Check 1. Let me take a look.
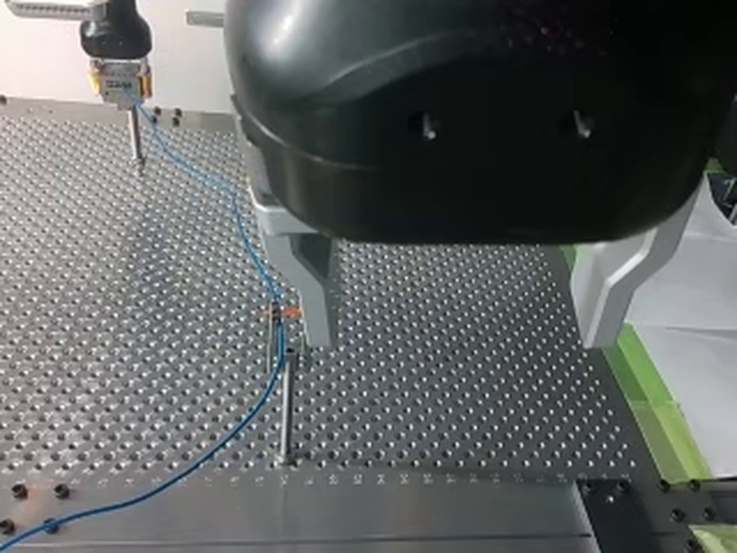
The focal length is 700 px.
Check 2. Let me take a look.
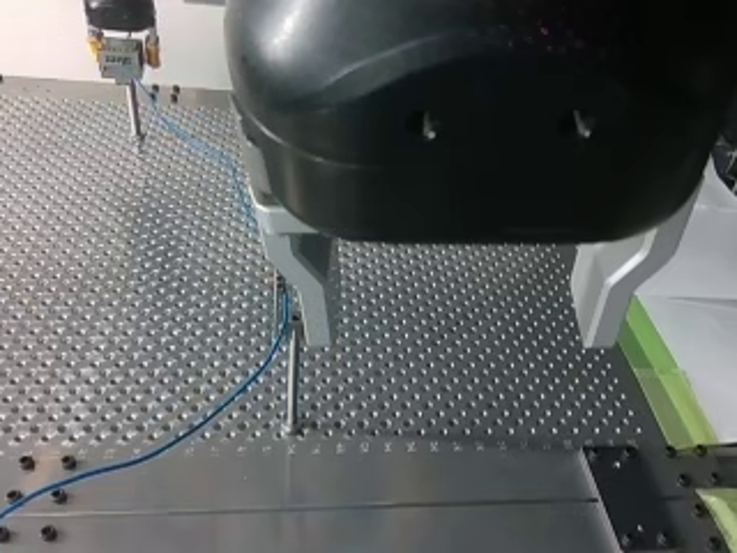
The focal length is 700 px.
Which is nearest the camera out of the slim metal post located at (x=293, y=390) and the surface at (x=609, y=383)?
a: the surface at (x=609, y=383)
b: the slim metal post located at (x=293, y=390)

b

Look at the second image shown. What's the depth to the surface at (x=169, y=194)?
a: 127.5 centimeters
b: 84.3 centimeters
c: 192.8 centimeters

b

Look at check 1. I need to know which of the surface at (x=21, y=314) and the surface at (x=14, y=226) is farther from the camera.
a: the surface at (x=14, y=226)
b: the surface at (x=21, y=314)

a

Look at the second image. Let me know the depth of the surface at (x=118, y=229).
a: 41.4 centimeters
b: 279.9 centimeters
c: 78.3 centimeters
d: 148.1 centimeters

c

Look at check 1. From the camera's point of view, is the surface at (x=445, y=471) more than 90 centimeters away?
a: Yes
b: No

b

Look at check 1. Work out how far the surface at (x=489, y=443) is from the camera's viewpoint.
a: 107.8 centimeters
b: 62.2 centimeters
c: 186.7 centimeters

b

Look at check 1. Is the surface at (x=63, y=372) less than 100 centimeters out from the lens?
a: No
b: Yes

b

